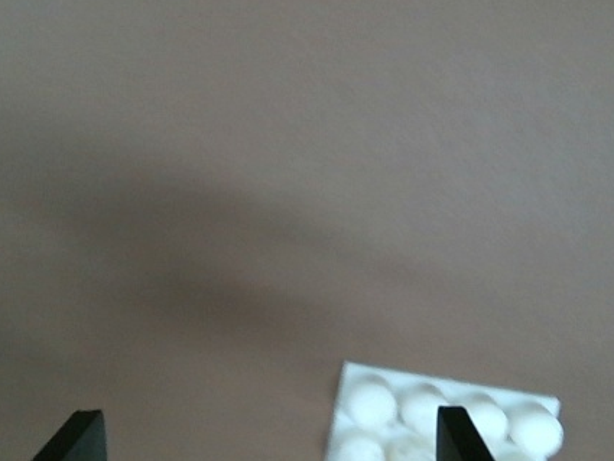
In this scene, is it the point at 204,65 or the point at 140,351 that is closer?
the point at 204,65

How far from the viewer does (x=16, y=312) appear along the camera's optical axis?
32.1 cm

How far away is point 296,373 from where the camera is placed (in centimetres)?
32.9

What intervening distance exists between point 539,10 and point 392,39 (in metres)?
0.083

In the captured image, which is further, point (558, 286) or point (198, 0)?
point (558, 286)

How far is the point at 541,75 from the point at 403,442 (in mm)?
219

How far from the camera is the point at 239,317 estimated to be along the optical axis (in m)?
0.324

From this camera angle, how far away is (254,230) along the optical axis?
1.040 ft

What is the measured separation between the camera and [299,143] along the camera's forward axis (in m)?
0.311

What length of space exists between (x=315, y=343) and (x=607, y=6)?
0.250m

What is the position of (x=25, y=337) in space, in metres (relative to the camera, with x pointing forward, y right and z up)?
(0.323, -0.162, -0.061)

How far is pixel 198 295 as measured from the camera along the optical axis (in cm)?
32.1

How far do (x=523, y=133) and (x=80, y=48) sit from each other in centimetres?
25.1

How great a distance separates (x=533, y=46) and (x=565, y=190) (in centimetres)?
8.3

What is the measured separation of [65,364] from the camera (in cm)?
32.5

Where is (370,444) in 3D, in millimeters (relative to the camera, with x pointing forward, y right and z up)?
(314, 35, -118)

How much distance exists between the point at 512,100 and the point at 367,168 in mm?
89

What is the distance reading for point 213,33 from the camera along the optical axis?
302 millimetres

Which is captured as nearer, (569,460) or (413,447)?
(413,447)

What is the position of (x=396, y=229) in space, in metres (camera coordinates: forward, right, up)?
(0.318, 0.051, 0.001)

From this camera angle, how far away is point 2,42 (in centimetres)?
30.1
